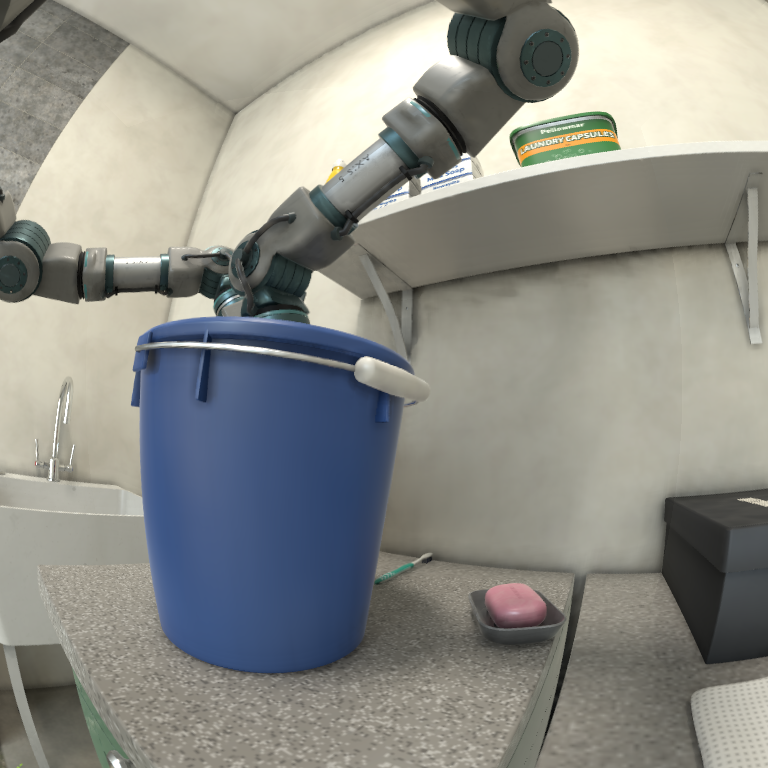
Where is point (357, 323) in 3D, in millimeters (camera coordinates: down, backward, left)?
(-136, -845, 60)

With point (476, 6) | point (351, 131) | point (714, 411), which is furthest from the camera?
point (351, 131)

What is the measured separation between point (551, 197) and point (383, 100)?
88.9 centimetres

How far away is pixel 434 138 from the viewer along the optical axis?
26.0cm

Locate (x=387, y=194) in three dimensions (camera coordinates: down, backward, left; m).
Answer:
(-0.169, -0.310, -0.003)

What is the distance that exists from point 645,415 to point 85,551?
1.148m

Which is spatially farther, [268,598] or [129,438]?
[129,438]

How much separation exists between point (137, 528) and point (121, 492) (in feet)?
1.611

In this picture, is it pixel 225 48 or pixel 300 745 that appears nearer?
pixel 300 745

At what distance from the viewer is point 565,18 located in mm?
176

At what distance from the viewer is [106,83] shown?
1.022 m

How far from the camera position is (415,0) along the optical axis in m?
1.046

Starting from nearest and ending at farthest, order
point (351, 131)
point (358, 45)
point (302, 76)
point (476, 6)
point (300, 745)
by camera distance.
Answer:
point (300, 745) < point (476, 6) < point (351, 131) < point (358, 45) < point (302, 76)

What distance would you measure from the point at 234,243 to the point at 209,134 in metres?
0.967

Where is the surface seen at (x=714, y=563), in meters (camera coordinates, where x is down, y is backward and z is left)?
(0.147, -0.203, -0.271)

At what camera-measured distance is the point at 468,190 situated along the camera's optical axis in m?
0.470

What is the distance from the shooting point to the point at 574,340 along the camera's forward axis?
1.918 ft

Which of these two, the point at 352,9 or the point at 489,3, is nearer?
the point at 489,3

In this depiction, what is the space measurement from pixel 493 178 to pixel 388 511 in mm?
603

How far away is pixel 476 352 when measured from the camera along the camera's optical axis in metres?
0.679

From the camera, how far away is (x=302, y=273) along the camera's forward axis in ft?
1.161

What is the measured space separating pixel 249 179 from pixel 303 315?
132.1 cm

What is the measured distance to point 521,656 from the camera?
26.0cm
